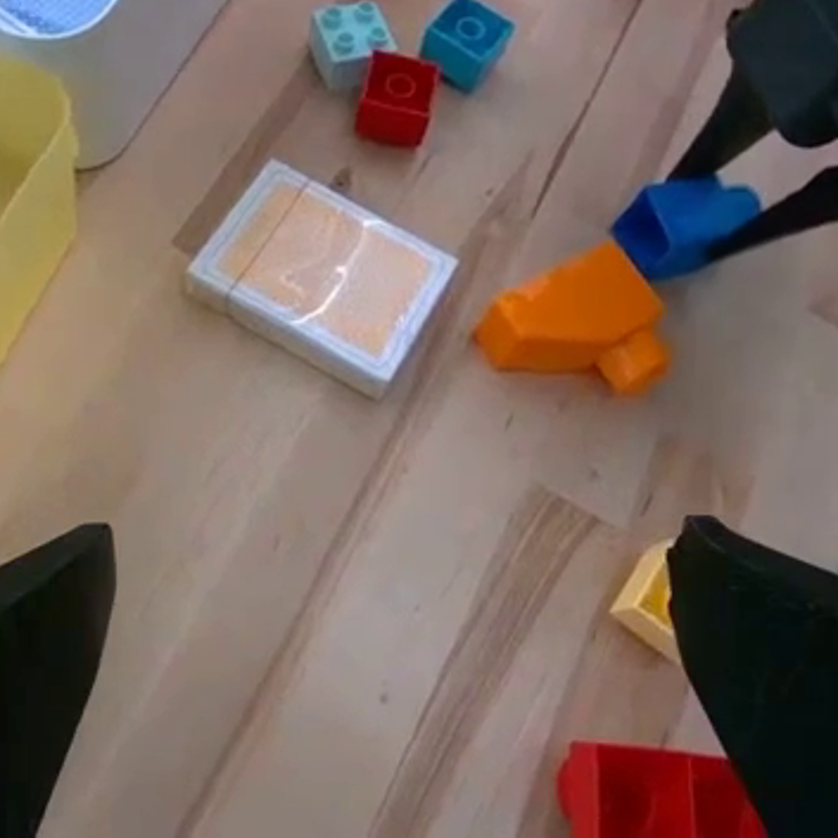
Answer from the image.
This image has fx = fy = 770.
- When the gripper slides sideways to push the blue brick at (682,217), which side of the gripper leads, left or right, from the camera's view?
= right
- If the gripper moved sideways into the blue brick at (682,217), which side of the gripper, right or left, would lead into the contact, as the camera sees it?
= right
